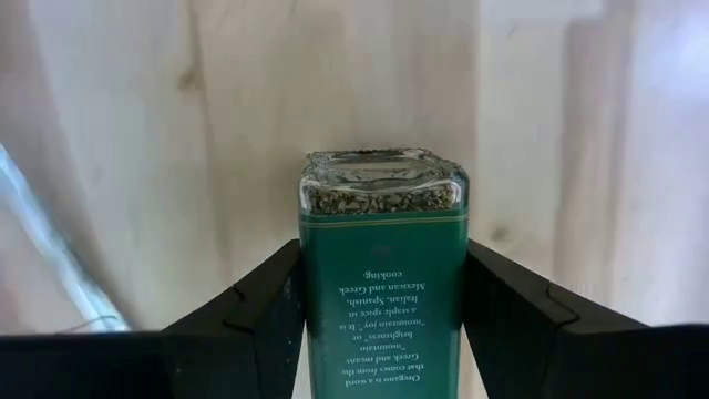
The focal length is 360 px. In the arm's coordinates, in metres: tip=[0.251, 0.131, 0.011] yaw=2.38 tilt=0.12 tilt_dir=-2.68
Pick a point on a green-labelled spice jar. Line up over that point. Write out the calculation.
Green-labelled spice jar: pixel (382, 266)
Where the gripper would land: (387, 257)
Offset right in the picture: about -0.004 m
Offset up in the picture: about 0.007 m, after correcting for the viewing angle (in raw pixels, the point is below the landing spot)
Picture right, in the arm's axes = (cos(yaw), sin(yaw)) = (cos(2.38), sin(2.38)) = (-0.724, 0.690)
Picture up, in the arm's axes = (-sin(yaw), cos(yaw)) = (-0.690, -0.724)
Move = offset right * picture right + offset up * picture up = -0.004 * (-0.724, 0.690) + 0.007 * (-0.690, -0.724) = (-0.002, -0.008) m
New position = tip + move = (0.251, 0.131) + (-0.002, -0.008) = (0.249, 0.123) m
Distance to move = sqrt((-0.002)^2 + (-0.008)^2) = 0.008 m
Already lined up (within 0.02 m)? 0.008 < 0.02, so yes
